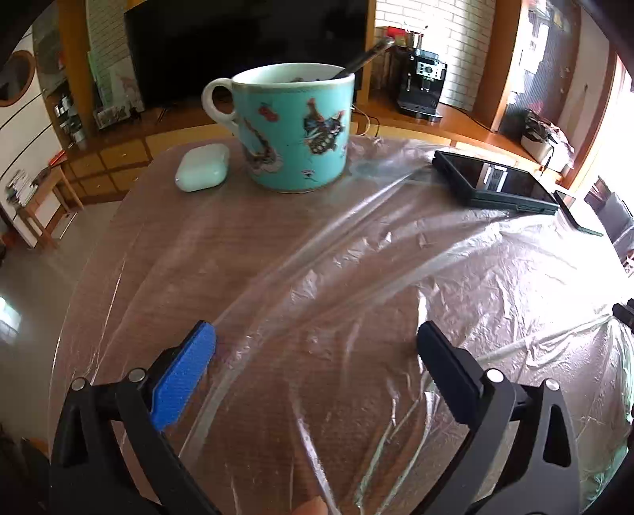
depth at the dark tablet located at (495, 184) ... 16.7 cm.
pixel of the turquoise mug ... (293, 131)
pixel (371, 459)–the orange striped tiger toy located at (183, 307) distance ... No orange striped tiger toy in this image.
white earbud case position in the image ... (202, 166)
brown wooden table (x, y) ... (167, 238)
